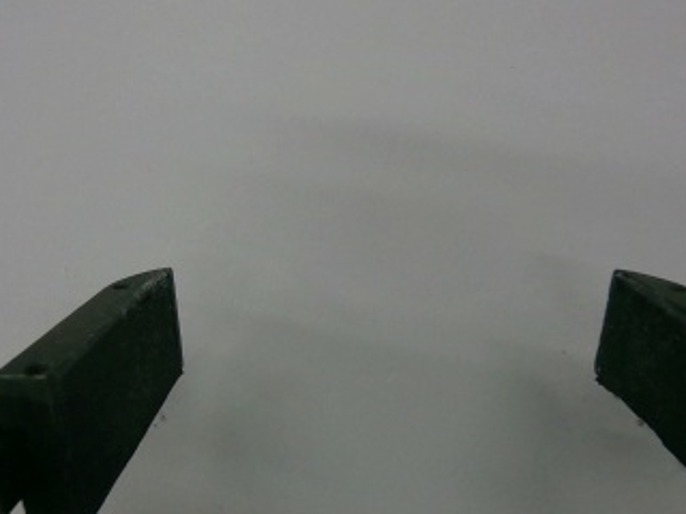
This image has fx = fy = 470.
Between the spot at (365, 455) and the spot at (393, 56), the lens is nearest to the spot at (365, 455).
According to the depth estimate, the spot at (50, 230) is 13 centimetres from the camera.
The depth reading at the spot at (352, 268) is 12 centimetres.
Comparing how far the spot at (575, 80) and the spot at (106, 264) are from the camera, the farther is the spot at (575, 80).
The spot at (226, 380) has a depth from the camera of 11 centimetres.
